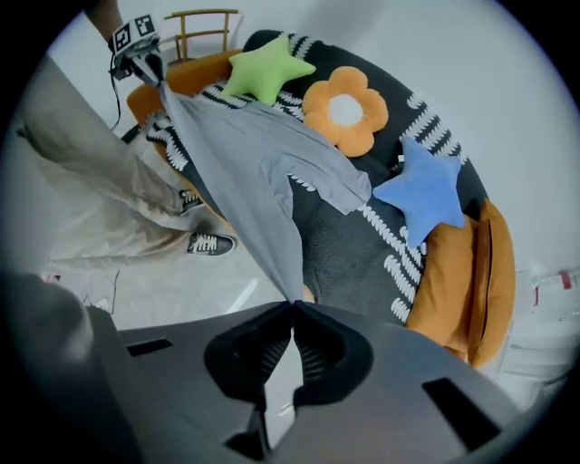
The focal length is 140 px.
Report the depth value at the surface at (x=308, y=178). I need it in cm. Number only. 36.4
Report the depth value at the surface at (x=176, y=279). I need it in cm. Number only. 60.6
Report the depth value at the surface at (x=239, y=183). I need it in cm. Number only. 33.1
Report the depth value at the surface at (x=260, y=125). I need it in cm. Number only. 34.8
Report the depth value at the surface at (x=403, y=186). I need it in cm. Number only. 35.4
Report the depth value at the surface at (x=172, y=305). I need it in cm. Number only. 57.4
